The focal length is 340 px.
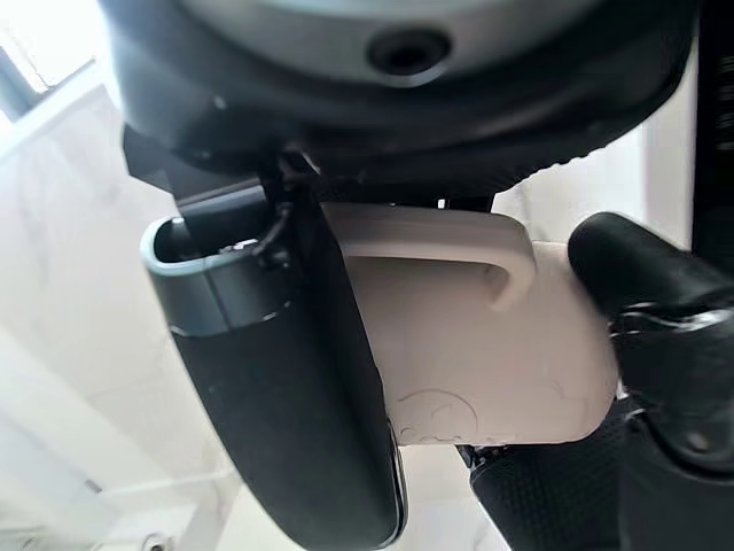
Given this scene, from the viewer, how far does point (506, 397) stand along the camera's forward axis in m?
0.096

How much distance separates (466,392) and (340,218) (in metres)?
0.057

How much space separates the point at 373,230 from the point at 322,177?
0.019 m

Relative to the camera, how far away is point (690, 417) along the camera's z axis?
0.065 metres

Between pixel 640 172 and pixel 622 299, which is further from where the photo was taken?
pixel 640 172

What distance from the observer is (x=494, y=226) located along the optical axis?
0.264ft

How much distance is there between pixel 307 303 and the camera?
0.200 ft

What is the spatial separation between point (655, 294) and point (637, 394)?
23 millimetres

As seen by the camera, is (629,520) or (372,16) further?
(629,520)

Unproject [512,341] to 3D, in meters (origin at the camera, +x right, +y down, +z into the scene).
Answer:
(0.039, 0.014, 0.093)

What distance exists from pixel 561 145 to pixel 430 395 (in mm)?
65

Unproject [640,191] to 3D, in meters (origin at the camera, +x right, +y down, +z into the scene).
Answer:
(0.255, -0.091, 0.318)

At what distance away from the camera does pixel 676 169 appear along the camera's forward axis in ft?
0.989

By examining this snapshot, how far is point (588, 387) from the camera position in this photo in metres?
0.097

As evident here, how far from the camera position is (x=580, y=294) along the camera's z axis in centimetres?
9.7

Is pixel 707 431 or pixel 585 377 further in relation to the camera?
pixel 585 377

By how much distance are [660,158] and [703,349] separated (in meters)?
0.329

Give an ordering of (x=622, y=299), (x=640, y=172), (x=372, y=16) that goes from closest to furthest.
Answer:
(x=372, y=16) < (x=622, y=299) < (x=640, y=172)

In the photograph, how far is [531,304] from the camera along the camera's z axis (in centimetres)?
9.3

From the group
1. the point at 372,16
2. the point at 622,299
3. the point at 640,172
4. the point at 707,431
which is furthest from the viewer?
the point at 640,172

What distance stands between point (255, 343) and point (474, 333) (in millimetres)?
57

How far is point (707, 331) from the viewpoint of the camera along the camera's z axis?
65 millimetres

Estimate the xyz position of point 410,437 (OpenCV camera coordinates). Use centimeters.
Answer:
(1.2, 4.1, 9.6)
